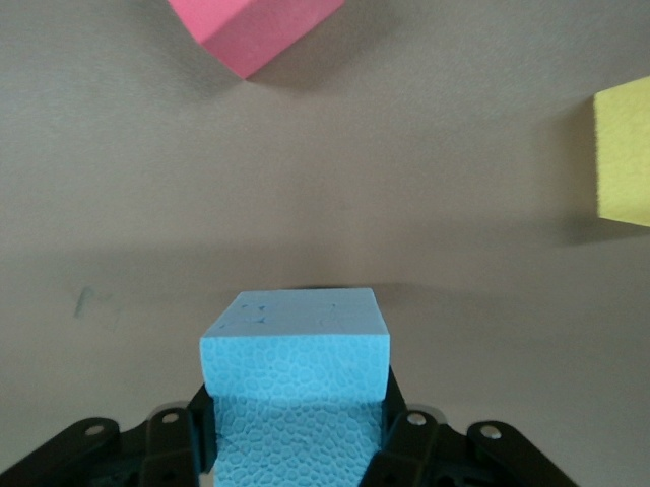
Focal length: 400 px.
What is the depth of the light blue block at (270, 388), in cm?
13.2
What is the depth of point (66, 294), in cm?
21.8
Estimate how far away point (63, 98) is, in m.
0.196
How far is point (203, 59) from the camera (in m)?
0.186
